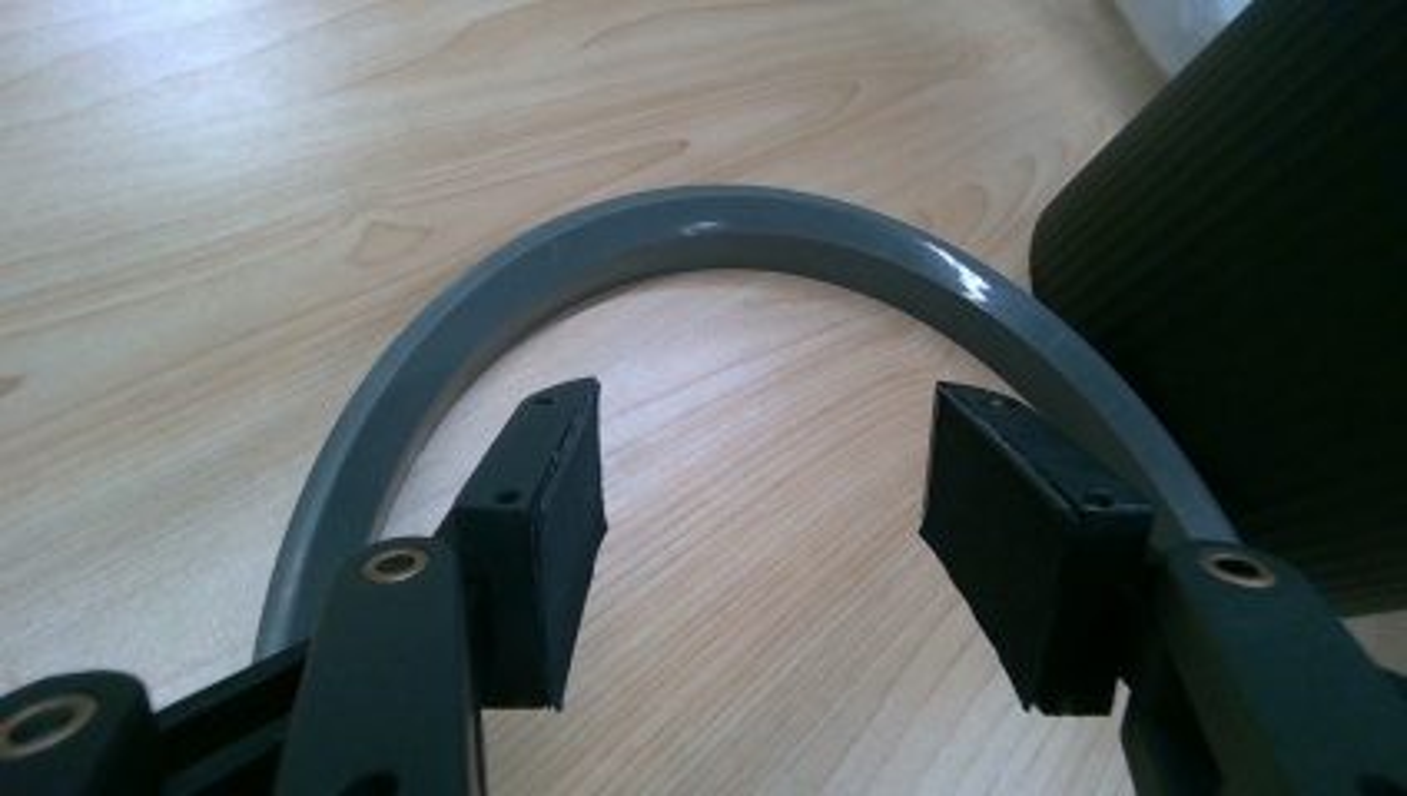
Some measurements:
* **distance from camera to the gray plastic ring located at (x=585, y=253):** 17 cm.
